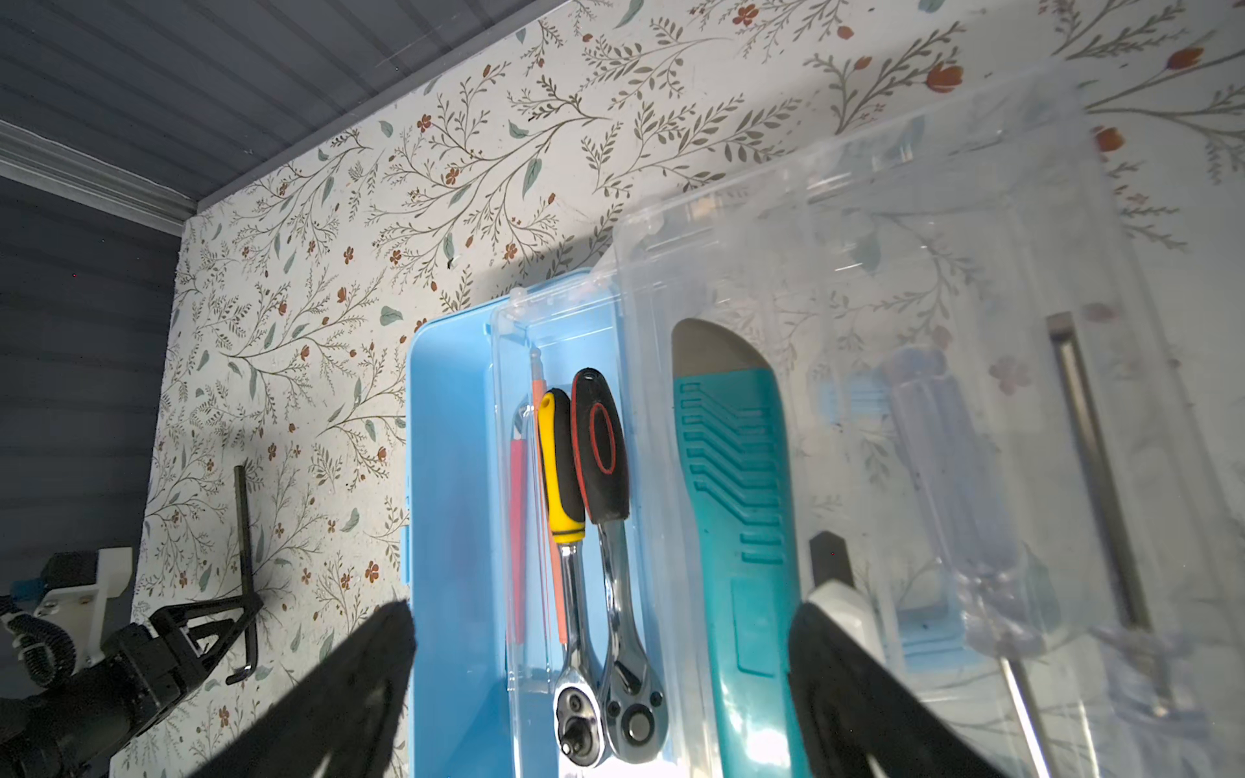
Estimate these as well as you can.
**Do you think the black-and-red handle at (598, 444) is narrow enough for the gripper fingers if they open to 50 millimeters?
1. Yes
2. No**
1

**Work out the camera-relative left/right, up/down and forward/back move that takes the black-and-yellow tool handle at (564, 500) to the spot where the teal ribbed utility knife at (728, 403) is.
1. right: 57 millimeters, down: 44 millimeters and back: 59 millimeters
2. right: 57 millimeters, up: 44 millimeters and back: 59 millimeters
3. left: 57 millimeters, down: 44 millimeters and back: 59 millimeters
4. left: 57 millimeters, up: 44 millimeters and back: 59 millimeters**
2

**Imagine sliding the teal ribbed utility knife at (728, 403) to where the black-and-red handle at (598, 444) is: how far left/right, up/down and forward/back does it go, by the camera's axes?
1. left: 41 millimeters, down: 19 millimeters and forward: 53 millimeters
2. right: 41 millimeters, down: 19 millimeters and forward: 53 millimeters**
1

